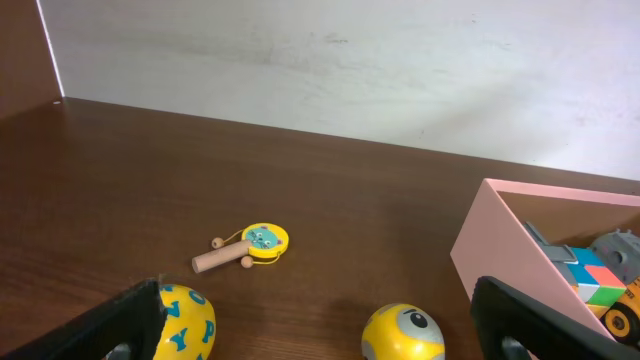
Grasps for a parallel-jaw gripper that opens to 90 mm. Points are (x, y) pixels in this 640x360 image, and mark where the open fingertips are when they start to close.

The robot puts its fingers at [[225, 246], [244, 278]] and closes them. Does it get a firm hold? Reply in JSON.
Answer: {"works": true}

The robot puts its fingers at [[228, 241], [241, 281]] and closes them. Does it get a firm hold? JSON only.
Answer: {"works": true}

